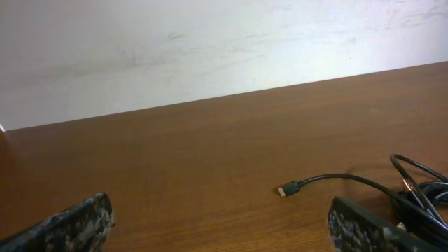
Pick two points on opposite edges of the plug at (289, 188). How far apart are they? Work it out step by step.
Actual span ≈ 2.6 cm
Opposite edges: (280, 192), (297, 185)
Apparent span = √((297 − 280)² + (192 − 185)²) = 18 px
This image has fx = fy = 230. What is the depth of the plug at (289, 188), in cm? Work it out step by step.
Depth = focal length × actual span / apparent span = 230 × 2.6 / 18 = 33.2 cm
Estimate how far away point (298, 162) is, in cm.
36.5
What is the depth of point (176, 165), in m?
0.40
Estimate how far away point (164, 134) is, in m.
0.49
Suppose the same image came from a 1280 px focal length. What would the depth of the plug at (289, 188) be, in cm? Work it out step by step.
Depth = focal length × actual span / apparent span = 1280 × 2.6 / 18 = 184.9 cm
